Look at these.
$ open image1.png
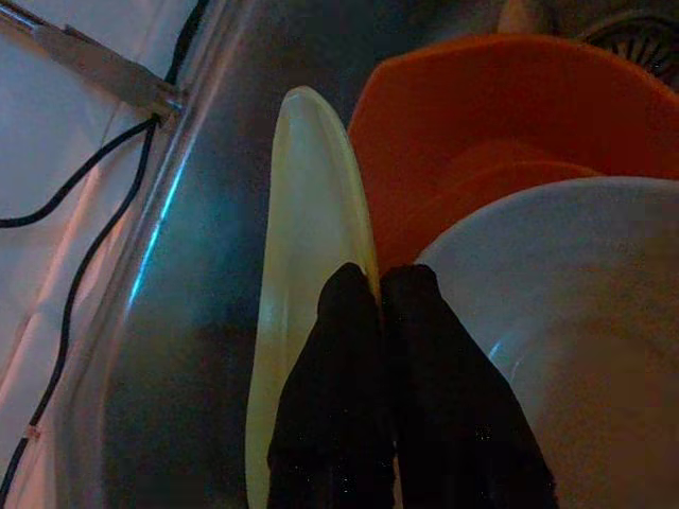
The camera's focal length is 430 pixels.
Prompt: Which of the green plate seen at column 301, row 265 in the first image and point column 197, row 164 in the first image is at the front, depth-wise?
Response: the green plate seen at column 301, row 265 in the first image

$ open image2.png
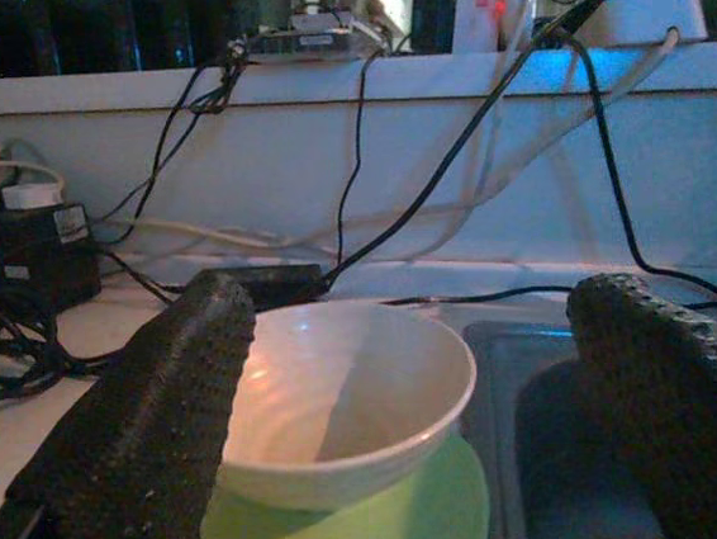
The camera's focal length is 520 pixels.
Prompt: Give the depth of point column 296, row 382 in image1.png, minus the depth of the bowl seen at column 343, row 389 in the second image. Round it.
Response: -26 centimeters

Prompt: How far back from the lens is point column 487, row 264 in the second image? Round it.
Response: about 50 centimeters

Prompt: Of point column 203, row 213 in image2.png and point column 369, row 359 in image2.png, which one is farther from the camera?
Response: point column 203, row 213 in image2.png

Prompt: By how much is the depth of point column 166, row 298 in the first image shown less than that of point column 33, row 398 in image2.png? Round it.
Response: 7 centimeters

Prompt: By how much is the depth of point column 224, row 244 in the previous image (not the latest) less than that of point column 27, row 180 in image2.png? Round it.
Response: 25 centimeters

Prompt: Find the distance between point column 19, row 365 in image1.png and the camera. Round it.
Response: about 36 centimeters

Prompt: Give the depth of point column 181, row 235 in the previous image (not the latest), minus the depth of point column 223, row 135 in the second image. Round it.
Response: -20 centimeters

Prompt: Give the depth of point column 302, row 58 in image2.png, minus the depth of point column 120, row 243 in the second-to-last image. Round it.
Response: 9 centimeters

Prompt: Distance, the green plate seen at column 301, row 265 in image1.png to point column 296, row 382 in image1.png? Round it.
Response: about 13 centimeters

